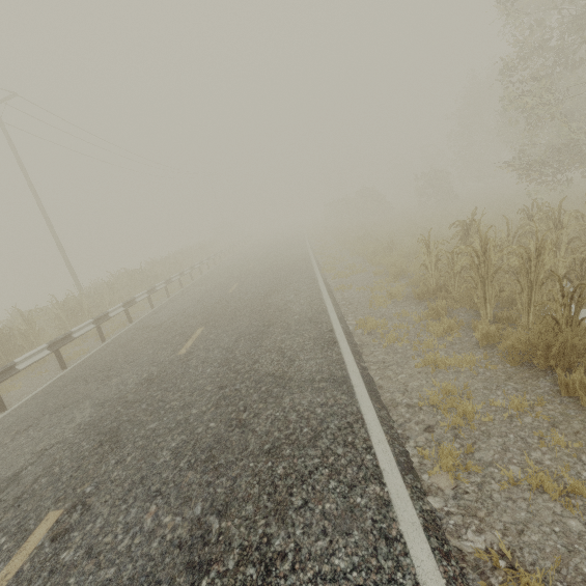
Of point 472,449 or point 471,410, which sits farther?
point 471,410

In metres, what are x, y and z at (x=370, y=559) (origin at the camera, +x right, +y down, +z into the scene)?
(0.60, 2.03, 2.53)

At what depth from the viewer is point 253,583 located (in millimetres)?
2545

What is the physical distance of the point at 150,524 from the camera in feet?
10.8

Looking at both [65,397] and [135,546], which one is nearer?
[135,546]

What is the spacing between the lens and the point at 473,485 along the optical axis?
3084 millimetres

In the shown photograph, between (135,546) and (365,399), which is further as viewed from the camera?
(365,399)

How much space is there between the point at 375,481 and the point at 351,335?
12.8 feet

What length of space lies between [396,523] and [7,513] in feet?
14.2

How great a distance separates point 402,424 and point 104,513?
11.2 feet

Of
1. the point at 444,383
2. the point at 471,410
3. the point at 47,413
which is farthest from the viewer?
the point at 47,413

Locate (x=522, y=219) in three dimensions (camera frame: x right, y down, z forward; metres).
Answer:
(6.52, -2.09, 9.20)

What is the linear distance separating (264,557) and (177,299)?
44.6ft

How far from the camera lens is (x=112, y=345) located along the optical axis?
1023 centimetres

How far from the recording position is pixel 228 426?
179 inches

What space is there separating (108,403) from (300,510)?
458cm

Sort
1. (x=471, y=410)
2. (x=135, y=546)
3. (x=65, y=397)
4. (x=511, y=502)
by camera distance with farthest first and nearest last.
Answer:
1. (x=65, y=397)
2. (x=471, y=410)
3. (x=135, y=546)
4. (x=511, y=502)

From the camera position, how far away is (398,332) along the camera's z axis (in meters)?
6.68

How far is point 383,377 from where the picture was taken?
204 inches

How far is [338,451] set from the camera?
368cm

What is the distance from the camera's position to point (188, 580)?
2.68 m
